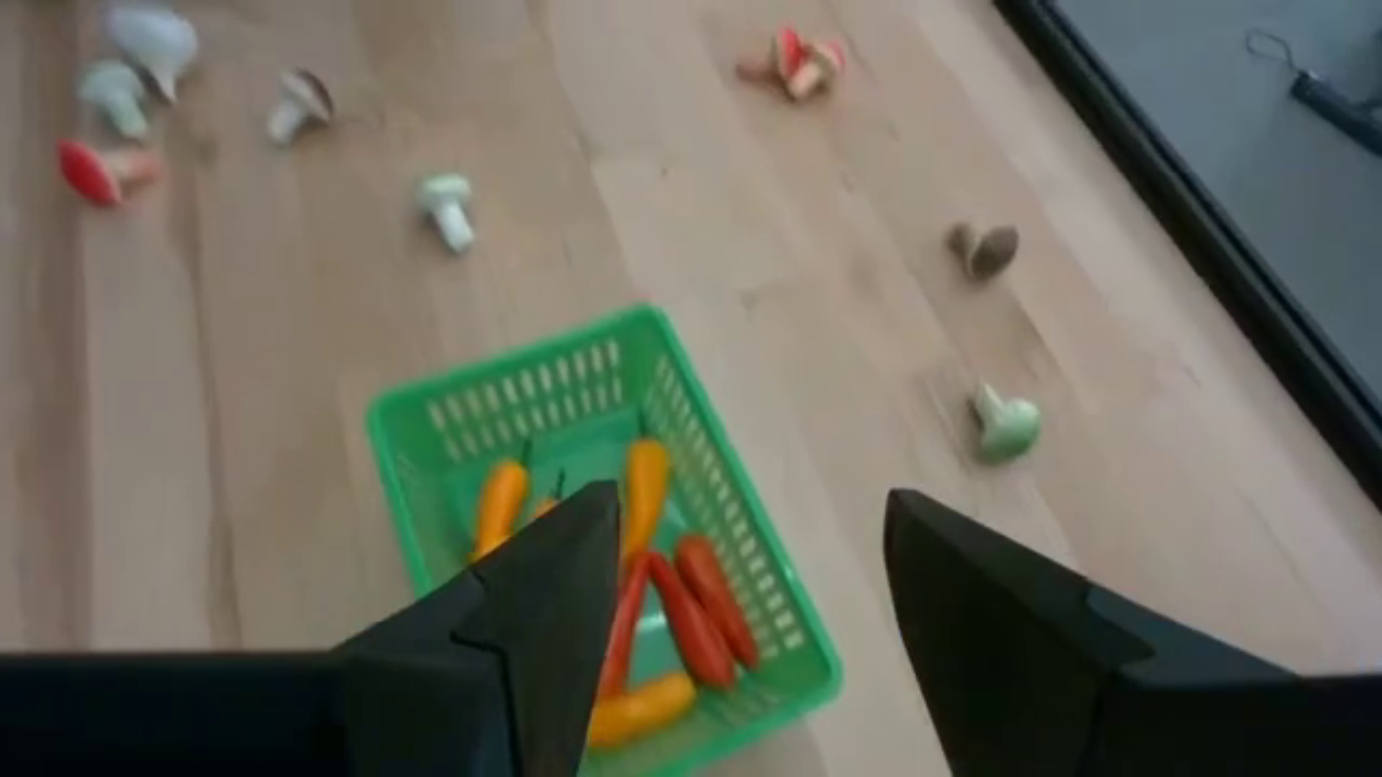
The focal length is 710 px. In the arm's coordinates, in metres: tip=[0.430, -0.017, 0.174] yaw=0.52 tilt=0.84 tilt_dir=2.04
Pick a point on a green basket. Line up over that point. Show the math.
Green basket: at (558, 396)
Going straight down, the gripper lands at: (702, 653)
Error right in the image ~ -0.059 m
Error up in the image ~ 0.095 m
Image right, in the arm's axes = (cos(yaw), sin(yaw)) = (cos(0.52), sin(0.52)) = (0.868, 0.497)
Image up, in the arm's axes = (-sin(yaw), cos(yaw)) = (-0.497, 0.868)
Move = error right * image right + error up * image up = -0.059 * (0.868, 0.497) + 0.095 * (-0.497, 0.868) = (-0.098, 0.053) m
Goal = tip + move = (0.430, -0.017) + (-0.098, 0.053) = (0.332, 0.036) m
Distance to move = sqrt((-0.098)**2 + 0.053**2) = 0.111 m
Lined up to begin with (within 0.02 m)? 0.111 >= 0.02, so no
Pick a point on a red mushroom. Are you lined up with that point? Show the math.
Red mushroom: at (98, 171)
Going straight down, the gripper lands at: (702, 653)
Error right in the image ~ -0.272 m
Error up in the image ~ 0.197 m
Image right, in the arm's axes = (cos(yaw), sin(yaw)) = (cos(0.52), sin(0.52)) = (0.868, 0.497)
Image up, in the arm's axes = (-sin(yaw), cos(yaw)) = (-0.497, 0.868)
Move = error right * image right + error up * image up = -0.272 * (0.868, 0.497) + 0.197 * (-0.497, 0.868) = (-0.334, 0.036) m
Goal = tip + move = (0.430, -0.017) + (-0.334, 0.036) = (0.096, 0.019) m
Distance to move = sqrt((-0.334)**2 + 0.036**2) = 0.336 m
Lined up (within 0.02 m)? 0.336 >= 0.02, so no
